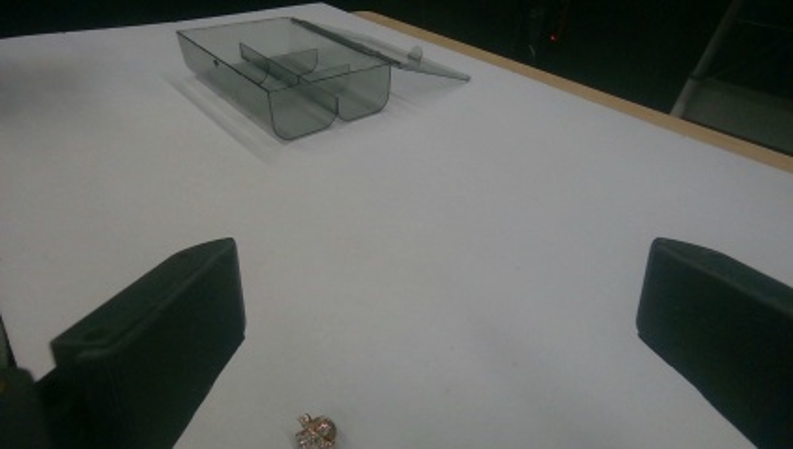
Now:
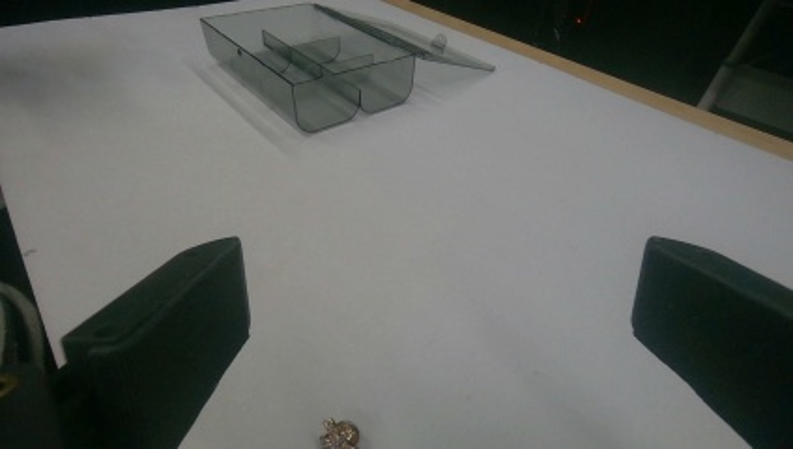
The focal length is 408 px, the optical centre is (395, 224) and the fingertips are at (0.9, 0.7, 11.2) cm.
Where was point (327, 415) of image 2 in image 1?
[303, 411]
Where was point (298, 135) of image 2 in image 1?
[275, 143]
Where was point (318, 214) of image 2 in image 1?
[297, 218]
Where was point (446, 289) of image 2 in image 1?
[428, 290]
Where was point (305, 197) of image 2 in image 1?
[283, 202]
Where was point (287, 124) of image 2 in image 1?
[264, 132]
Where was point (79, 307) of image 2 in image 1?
[52, 318]
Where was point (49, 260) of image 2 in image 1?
[19, 272]
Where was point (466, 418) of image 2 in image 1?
[449, 414]
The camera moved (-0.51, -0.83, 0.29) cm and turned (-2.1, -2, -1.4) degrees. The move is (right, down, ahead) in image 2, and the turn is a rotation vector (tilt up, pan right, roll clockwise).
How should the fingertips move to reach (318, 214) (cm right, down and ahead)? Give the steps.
In image 1: (297, 218)
Lens distortion: small
Corrected for the turn = (297, 218) rotated by (2.1, 2, 1.4) degrees = (312, 201)
Shift in y = 201 - 214 = -13 px
Pixels from centre = 201 - 224 = -23 px
Depth = (focal length * move down - pixels from centre * move ahead) / shift = (408 * (-0.83) - (-23) * 0.29) / (-13) = (-338.64 - (-6.67)) / (-13) = -331.97 / (-13) = 25.5 cm
Right of the camera = (x - centre x) * depth / focal length = (318 - 395) * 25.5 / 408 = -4.8 cm
Down from the camera = (y - centre y) * depth / focal length = (214 - 224) * 25.5 / 408 = -0.6 cm
From the fingertips = (right, down, depth) - fingertips = (-4.8, -0.6, 25.5) - (0.9, 0.7, 11.2) = (-5.7, -1.3, 14.3) cm
Between the fingers? no
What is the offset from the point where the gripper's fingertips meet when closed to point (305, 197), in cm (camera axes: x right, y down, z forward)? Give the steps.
In image 1: (283, 202)
Lens distortion: small
Corrected for the turn = (283, 202) rotated by (2.1, 2, 1.4) degrees = (299, 185)
Shift in y = 185 - 197 = -12 px
Pixels from centre = 185 - 224 = -39 px
Depth = (focal length * move down - pixels from centre * move ahead) / shift = (408 * (-0.83) - (-39) * 0.29) / (-12) = (-338.64 - (-11.31)) / (-12) = -327.33 / (-12) = 27.3 cm
Right of the camera = (x - centre x) * depth / focal length = (305 - 395) * 27.3 / 408 = -6.0 cm
Down from the camera = (y - centre y) * depth / focal length = (197 - 224) * 27.3 / 408 = -1.8 cm
From the fingertips = (right, down, depth) - fingertips = (-6.0, -1.8, 27.3) - (0.9, 0.7, 11.2) = (-6.9, -2.5, 16.1) cm
Between the fingers? no
